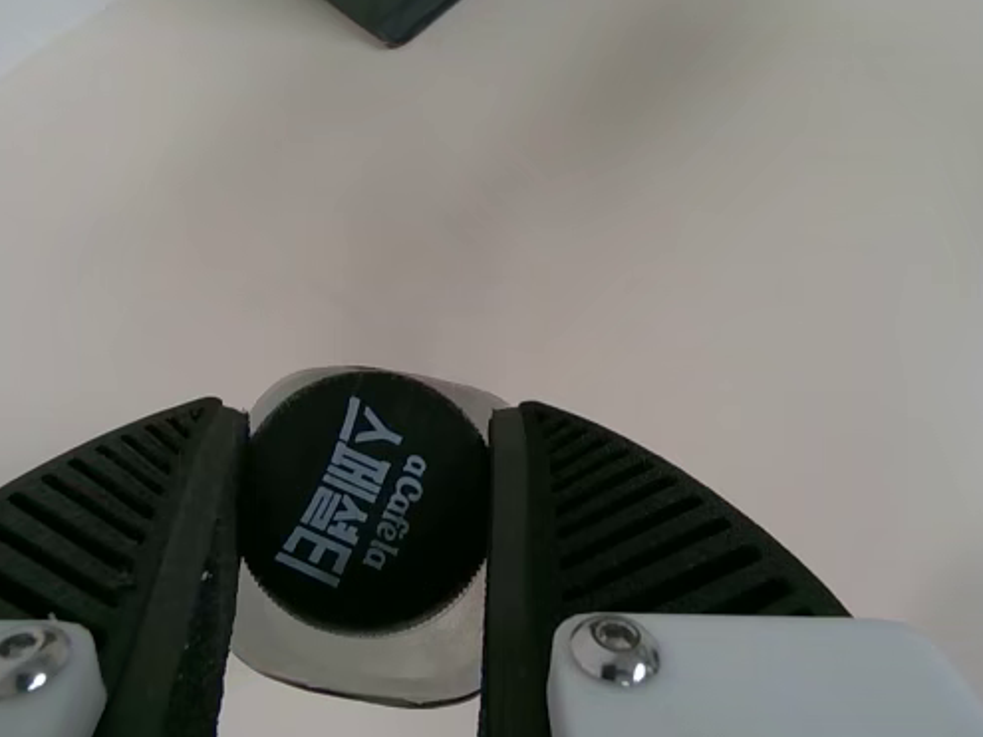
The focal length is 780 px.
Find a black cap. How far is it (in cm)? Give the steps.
Position in the image: (364, 523)
Edge pixels: (364, 372), (364, 632)
Apparent span = 632 - 372 = 260 px
Actual span ≈ 3.7 cm
Distance = focal length * actual span / apparent span = 780 * 3.7 / 260 = 11.1 cm
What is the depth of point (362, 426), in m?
0.115
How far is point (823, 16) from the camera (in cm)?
44.1
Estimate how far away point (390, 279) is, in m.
0.369
